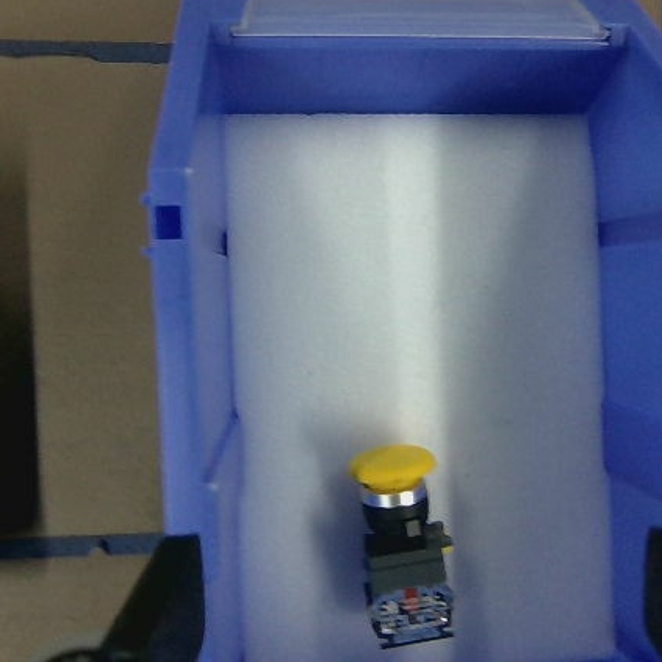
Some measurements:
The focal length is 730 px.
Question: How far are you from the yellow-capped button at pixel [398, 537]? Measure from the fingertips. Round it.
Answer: That's about 0.15 m.

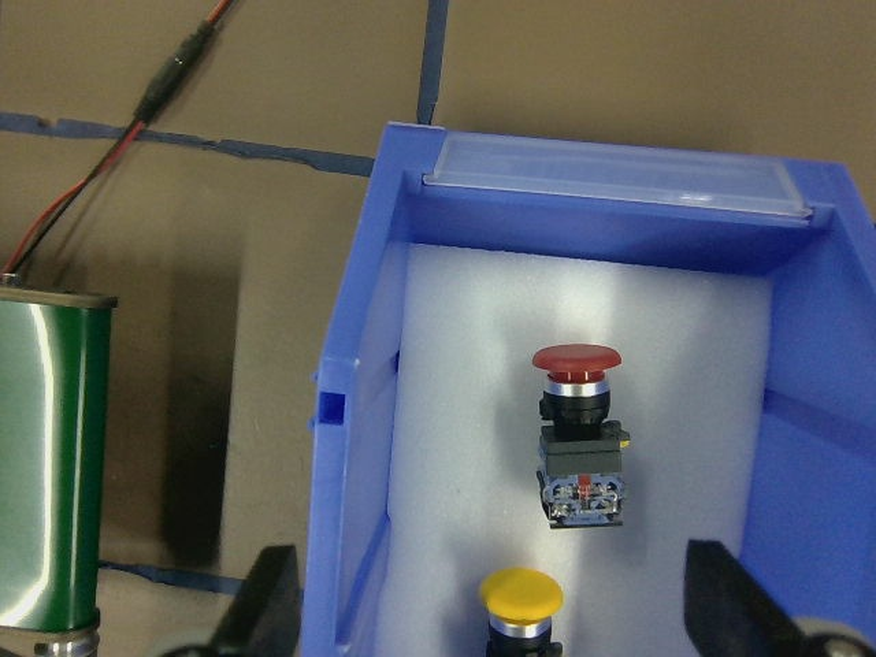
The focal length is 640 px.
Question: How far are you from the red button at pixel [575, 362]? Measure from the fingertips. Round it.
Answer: That's about 0.13 m.

